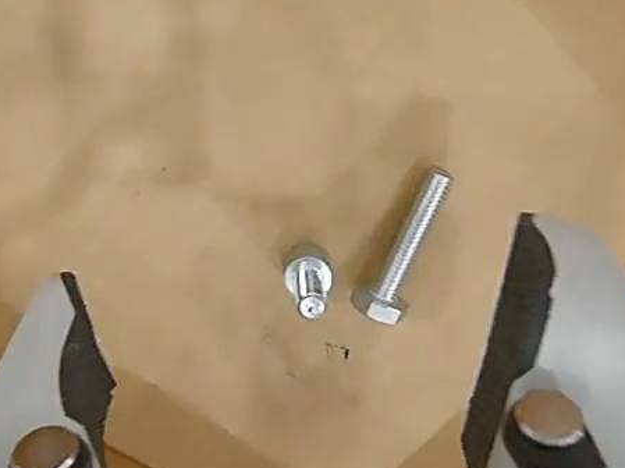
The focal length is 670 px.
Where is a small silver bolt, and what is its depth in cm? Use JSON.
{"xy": [306, 266], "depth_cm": 17.0}
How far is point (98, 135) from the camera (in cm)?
15.6
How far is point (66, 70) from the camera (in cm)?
14.8
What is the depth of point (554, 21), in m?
0.150
